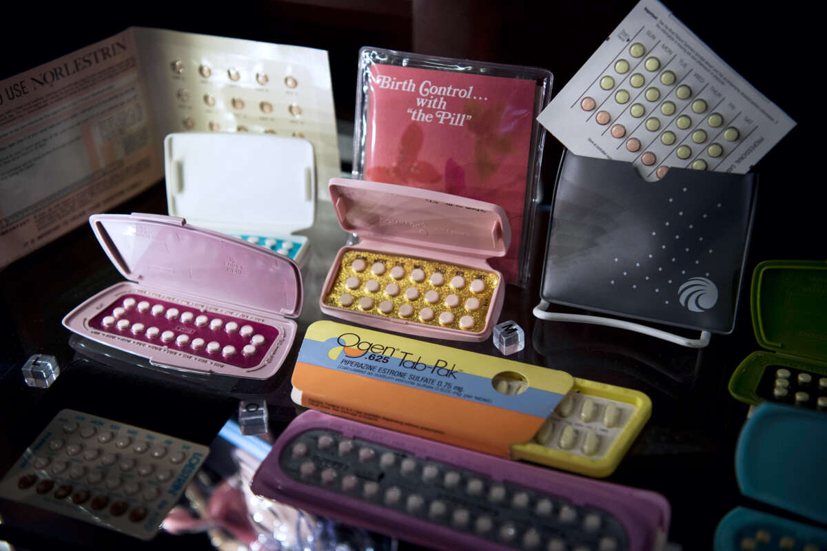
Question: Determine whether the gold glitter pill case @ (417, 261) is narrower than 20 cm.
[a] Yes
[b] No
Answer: a

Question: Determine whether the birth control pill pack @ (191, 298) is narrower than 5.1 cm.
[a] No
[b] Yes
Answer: a

